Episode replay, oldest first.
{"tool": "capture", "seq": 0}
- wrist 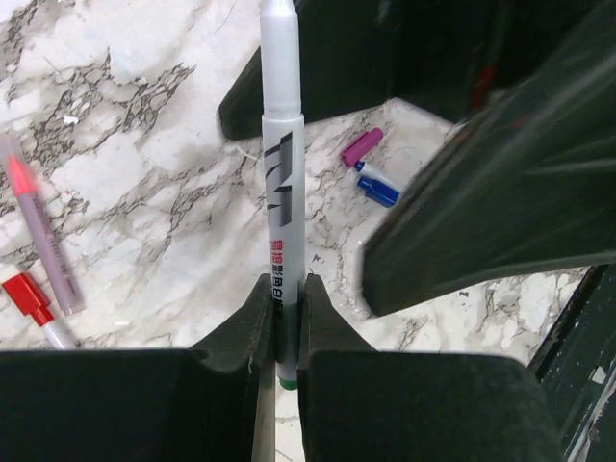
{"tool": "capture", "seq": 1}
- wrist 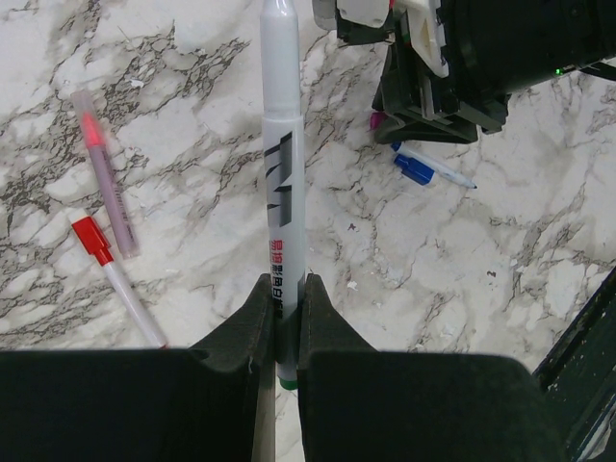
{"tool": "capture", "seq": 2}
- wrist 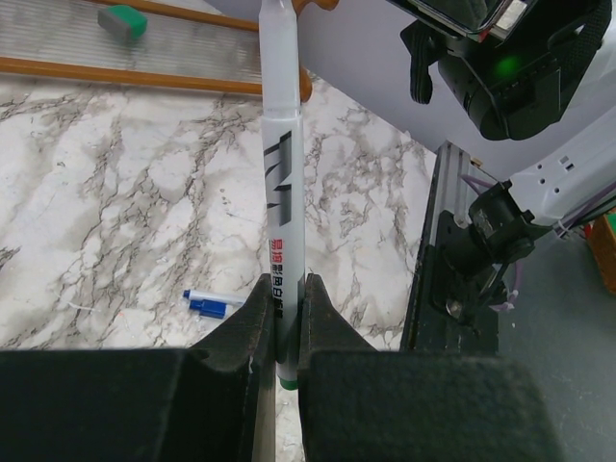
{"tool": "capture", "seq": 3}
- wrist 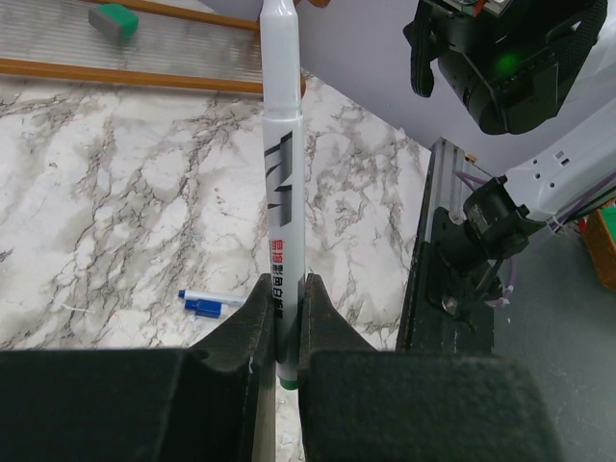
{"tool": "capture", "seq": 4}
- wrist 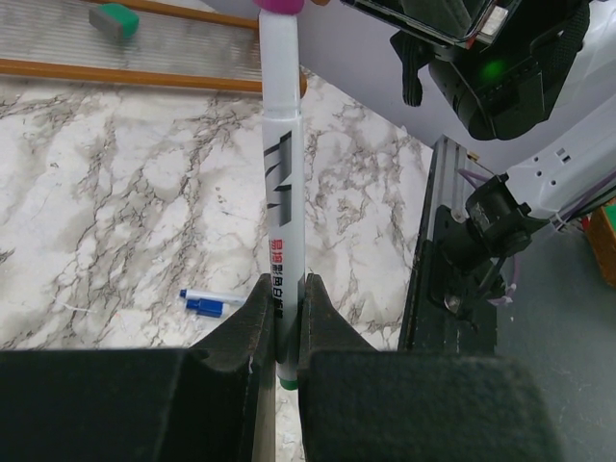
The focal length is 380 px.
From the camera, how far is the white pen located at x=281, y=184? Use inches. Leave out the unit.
3.7
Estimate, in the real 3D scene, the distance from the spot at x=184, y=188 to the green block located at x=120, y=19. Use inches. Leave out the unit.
10.2
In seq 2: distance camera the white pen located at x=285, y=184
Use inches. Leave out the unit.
3.7
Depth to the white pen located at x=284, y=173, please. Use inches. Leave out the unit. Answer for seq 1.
3.6
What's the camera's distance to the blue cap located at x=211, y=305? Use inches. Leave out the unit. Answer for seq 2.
14.1
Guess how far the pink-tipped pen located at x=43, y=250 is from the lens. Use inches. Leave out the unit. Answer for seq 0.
9.0
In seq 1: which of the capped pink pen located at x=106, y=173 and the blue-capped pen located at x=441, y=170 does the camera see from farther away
blue-capped pen
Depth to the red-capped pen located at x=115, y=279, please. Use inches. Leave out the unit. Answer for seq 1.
10.0
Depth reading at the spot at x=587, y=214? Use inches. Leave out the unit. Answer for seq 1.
14.4
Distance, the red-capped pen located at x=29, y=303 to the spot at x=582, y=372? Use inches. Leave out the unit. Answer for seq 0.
18.0
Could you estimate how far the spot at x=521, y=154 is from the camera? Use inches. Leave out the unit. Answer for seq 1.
13.9
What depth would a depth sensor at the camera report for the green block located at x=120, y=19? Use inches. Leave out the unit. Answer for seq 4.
19.3
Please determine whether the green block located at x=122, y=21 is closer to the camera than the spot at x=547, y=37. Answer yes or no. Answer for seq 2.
no
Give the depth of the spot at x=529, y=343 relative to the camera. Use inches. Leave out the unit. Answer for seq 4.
20.9
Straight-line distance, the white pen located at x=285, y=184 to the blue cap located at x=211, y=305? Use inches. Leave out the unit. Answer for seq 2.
11.4
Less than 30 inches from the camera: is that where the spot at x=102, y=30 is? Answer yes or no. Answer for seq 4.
yes
